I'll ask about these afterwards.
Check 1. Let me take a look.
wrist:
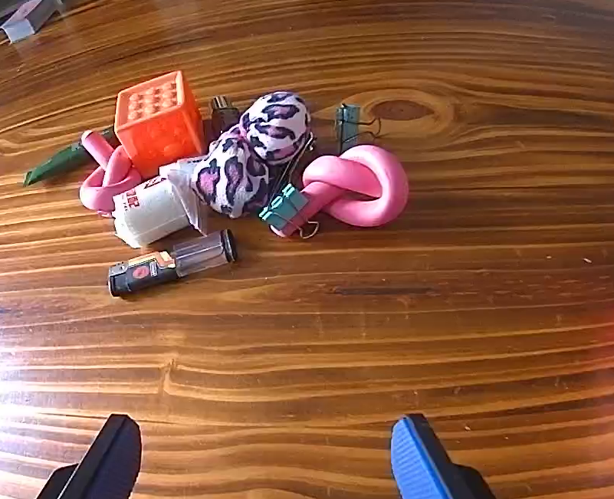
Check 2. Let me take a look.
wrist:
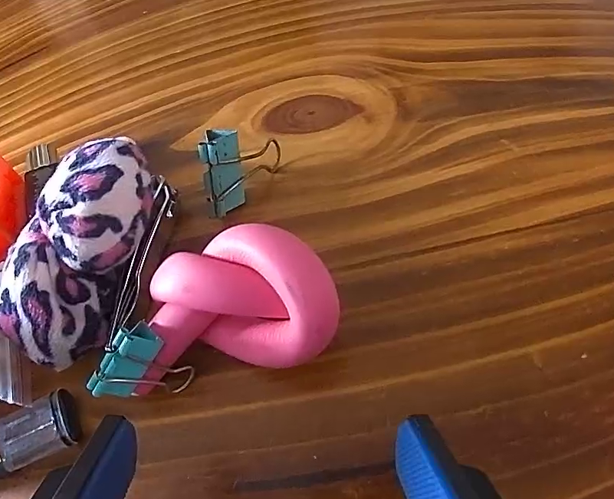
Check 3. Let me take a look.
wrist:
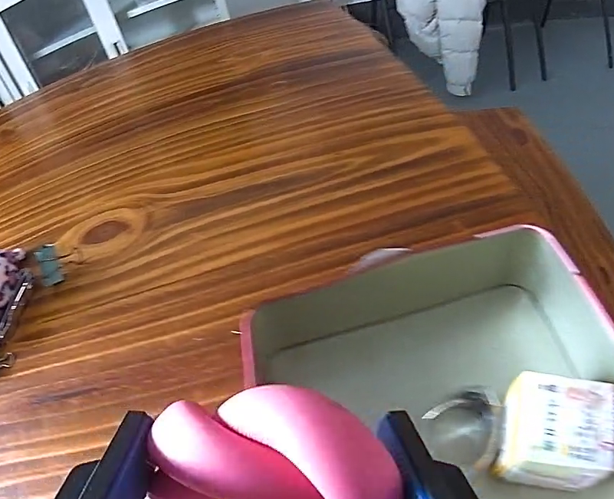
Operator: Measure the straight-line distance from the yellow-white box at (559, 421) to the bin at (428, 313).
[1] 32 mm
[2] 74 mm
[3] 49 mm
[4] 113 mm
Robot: 4
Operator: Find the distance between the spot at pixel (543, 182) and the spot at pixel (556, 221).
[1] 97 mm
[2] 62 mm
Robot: 1
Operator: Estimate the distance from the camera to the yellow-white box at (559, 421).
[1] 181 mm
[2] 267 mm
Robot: 1
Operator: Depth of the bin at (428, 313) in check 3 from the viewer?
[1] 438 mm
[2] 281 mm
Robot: 2
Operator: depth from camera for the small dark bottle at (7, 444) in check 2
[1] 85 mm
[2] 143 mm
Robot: 2
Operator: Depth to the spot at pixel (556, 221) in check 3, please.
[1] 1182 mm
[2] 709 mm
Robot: 2
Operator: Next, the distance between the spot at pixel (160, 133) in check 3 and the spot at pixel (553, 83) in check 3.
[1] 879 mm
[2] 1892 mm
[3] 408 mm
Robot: 2
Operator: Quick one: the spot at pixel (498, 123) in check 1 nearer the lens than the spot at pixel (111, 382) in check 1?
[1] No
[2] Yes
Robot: 1
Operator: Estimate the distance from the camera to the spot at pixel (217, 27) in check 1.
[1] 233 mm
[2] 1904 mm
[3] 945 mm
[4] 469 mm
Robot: 4
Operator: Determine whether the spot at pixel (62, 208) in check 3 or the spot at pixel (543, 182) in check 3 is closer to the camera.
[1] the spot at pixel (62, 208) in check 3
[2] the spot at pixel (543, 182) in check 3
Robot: 1
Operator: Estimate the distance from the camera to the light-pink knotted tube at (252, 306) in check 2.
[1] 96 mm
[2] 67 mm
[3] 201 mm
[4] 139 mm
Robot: 4
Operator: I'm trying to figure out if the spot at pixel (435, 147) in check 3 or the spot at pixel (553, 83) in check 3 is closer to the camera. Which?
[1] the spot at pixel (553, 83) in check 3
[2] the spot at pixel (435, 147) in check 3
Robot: 2
